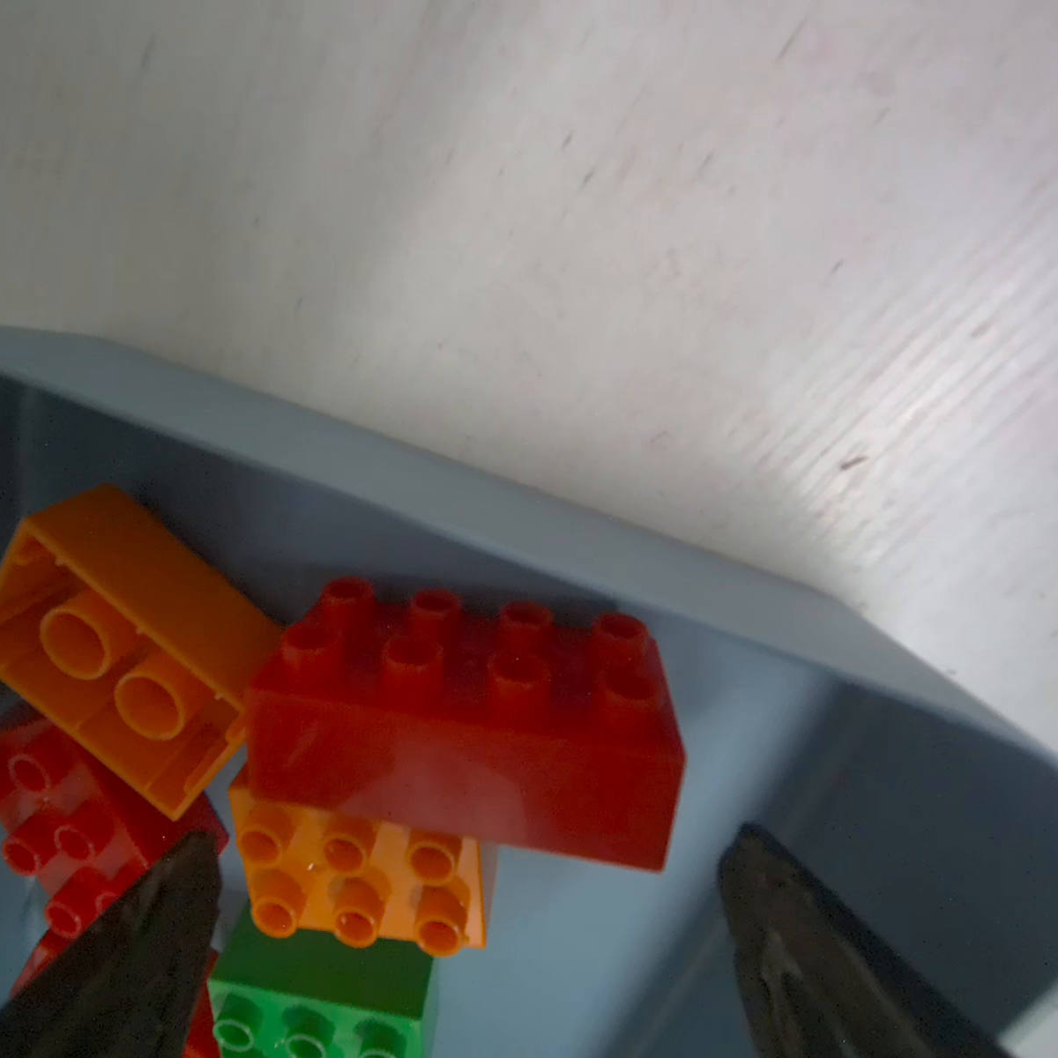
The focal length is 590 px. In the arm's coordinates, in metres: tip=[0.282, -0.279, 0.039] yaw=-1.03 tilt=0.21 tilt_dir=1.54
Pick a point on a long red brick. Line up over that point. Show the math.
Long red brick: pixel (465, 733)
Going straight down, the gripper lands at: (477, 856)
Gap right in the image: about -0.002 m
Gap up in the image: about 0.022 m
Image right, in the arm's axes = (cos(yaw), sin(yaw)) = (cos(-1.03), sin(-1.03)) = (0.515, -0.857)
Image up, in the arm's axes = (-sin(yaw), cos(yaw)) = (0.857, 0.515)
Move = gap right * image right + gap up * image up = -0.002 * (0.515, -0.857) + 0.022 * (0.857, 0.515) = (0.018, 0.013) m
New position = tip + move = (0.282, -0.279) + (0.018, 0.013) = (0.300, -0.266) m
Distance to move = sqrt(0.018^2 + 0.013^2) = 0.022 m
Lined up before moving (within 0.02 m)? 0.022 >= 0.02, so no
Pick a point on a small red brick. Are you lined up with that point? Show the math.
Small red brick: pixel (51, 817)
Going straight down, the gripper lands at: (477, 856)
Gap right in the image: about -0.092 m
Gap up in the image: about -0.017 m (measured in the arm's xy plane; from this camera angle, the point appears above the landing spot)
Image right, in the arm's axes = (cos(yaw), sin(yaw)) = (cos(-1.03), sin(-1.03)) = (0.515, -0.857)
Image up, in the arm's axes = (-sin(yaw), cos(yaw)) = (0.857, 0.515)
Move = gap right * image right + gap up * image up = -0.092 * (0.515, -0.857) + (-0.017) * (0.857, 0.515) = (-0.062, 0.070) m
New position = tip + move = (0.282, -0.279) + (-0.062, 0.070) = (0.220, -0.209) m
Distance to move = sqrt((-0.062)^2 + 0.070^2) = 0.094 m
Lined up (within 0.02 m)? 0.094 >= 0.02, so no
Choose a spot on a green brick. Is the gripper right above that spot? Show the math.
Green brick: pixel (316, 998)
Going straight down, the gripper lands at: (477, 856)
Gap right in the image: about -0.036 m
Gap up in the image: about -0.050 m
Image right, in the arm's axes = (cos(yaw), sin(yaw)) = (cos(-1.03), sin(-1.03)) = (0.515, -0.857)
Image up, in the arm's axes = (-sin(yaw), cos(yaw)) = (0.857, 0.515)
Move = gap right * image right + gap up * image up = -0.036 * (0.515, -0.857) + (-0.050) * (0.857, 0.515) = (-0.061, 0.005) m
New position = tip + move = (0.282, -0.279) + (-0.061, 0.005) = (0.221, -0.274) m
Distance to move = sqrt((-0.061)^2 + 0.005^2) = 0.061 m
Lined up (within 0.02 m)? 0.061 >= 0.02, so no
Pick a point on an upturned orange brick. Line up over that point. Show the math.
Upturned orange brick: pixel (117, 641)
Going straight down, the gripper lands at: (477, 856)
Gap right in the image: about -0.064 m
Gap up in the image: about 0.028 m
Image right, in the arm's axes = (cos(yaw), sin(yaw)) = (cos(-1.03), sin(-1.03)) = (0.515, -0.857)
Image up, in the arm's axes = (-sin(yaw), cos(yaw)) = (0.857, 0.515)
Move = gap right * image right + gap up * image up = -0.064 * (0.515, -0.857) + 0.028 * (0.857, 0.515) = (-0.009, 0.069) m
New position = tip + move = (0.282, -0.279) + (-0.009, 0.069) = (0.273, -0.210) m
Distance to move = sqrt((-0.009)^2 + 0.069^2) = 0.070 m
Lined up before moving (within 0.02 m)? 0.070 >= 0.02, so no
